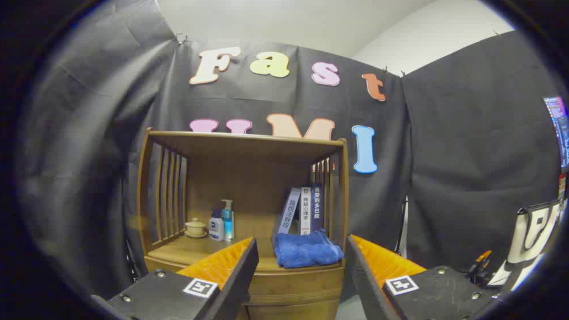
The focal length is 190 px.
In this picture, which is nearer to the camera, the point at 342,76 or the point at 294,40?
the point at 342,76

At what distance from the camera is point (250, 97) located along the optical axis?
37.66 inches

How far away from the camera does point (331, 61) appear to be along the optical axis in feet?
3.774

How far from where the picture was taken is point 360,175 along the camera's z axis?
3.148 ft

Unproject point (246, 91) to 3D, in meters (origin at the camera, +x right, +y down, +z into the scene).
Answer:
(-0.219, -0.434, 0.961)

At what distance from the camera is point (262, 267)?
405 millimetres

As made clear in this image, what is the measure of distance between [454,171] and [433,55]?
104.1cm

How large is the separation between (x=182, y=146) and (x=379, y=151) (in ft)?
3.335

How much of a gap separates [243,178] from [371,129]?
815 mm

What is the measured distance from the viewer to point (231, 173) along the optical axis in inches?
30.20

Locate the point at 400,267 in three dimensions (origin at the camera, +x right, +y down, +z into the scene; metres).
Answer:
(0.065, 0.071, 0.074)

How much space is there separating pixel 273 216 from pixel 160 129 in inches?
30.74

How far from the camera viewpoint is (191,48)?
971 mm

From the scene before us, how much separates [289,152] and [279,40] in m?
1.697

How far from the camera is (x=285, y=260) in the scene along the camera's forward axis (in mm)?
389

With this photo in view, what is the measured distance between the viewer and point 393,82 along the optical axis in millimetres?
1195

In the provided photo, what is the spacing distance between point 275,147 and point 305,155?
14.2cm

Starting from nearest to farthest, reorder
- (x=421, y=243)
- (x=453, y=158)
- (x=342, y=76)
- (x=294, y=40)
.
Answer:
1. (x=453, y=158)
2. (x=421, y=243)
3. (x=342, y=76)
4. (x=294, y=40)

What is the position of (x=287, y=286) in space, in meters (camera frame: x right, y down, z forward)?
(-0.002, 0.357, 0.363)

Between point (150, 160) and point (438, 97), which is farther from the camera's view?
point (438, 97)

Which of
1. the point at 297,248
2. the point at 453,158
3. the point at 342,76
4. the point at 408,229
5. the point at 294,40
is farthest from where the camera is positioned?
the point at 294,40

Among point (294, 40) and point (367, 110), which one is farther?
point (294, 40)

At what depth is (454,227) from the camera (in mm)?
611
